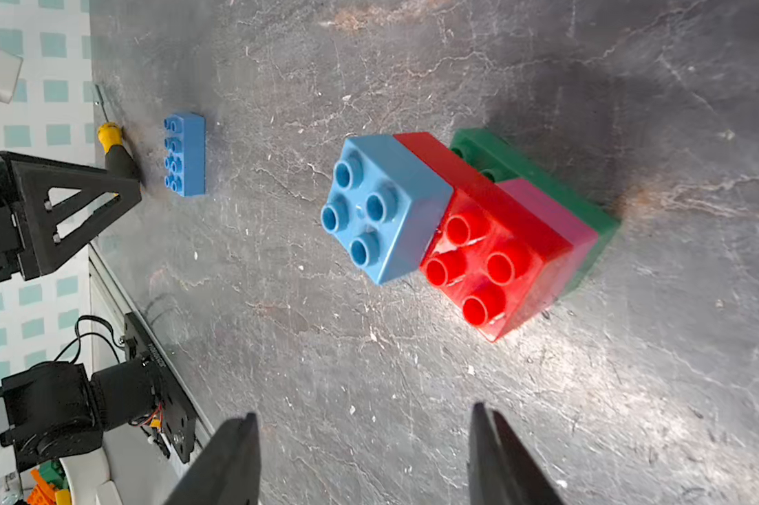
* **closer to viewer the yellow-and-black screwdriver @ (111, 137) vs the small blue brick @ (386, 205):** The small blue brick.
